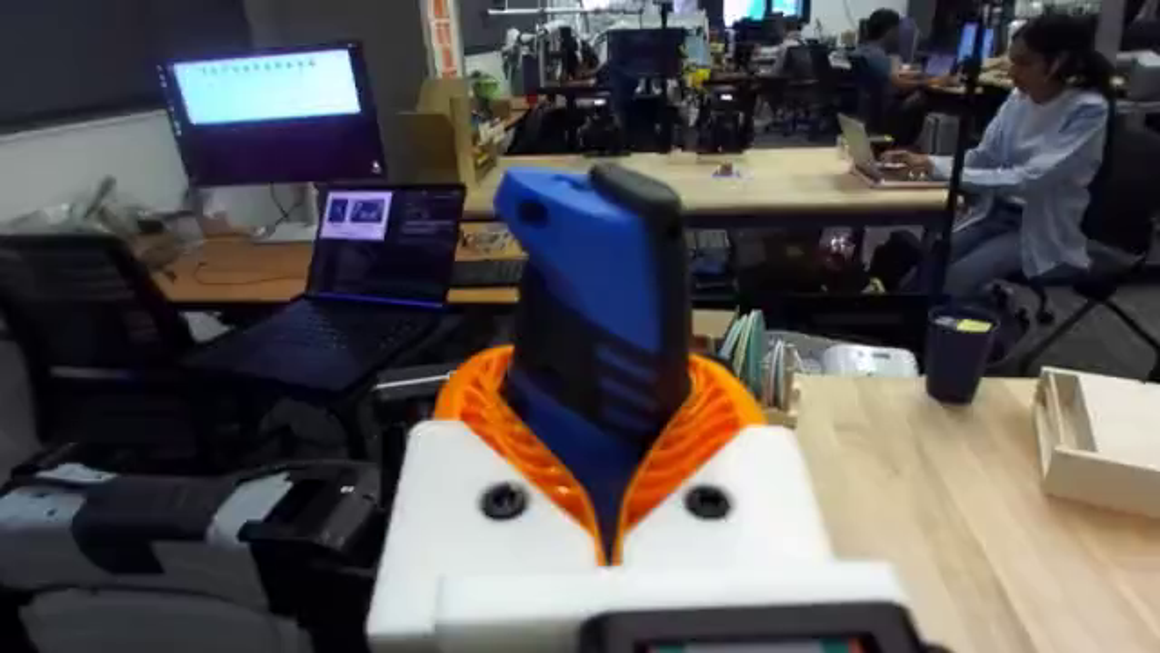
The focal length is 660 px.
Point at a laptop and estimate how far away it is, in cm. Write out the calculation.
Position in the image: (359, 320)
Opposite edges: (280, 382), (440, 185)
Size in the image = √((440 - 280)² + (382 - 185)²) = 254 px
Actual size ≈ 39.5 cm
Distance from the camera = focal length × actual size / size in the image = 660 × 39.5 / 254 = 102.6 cm
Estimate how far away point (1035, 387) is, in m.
0.839
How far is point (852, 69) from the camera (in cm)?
484.4
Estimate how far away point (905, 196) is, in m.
2.229
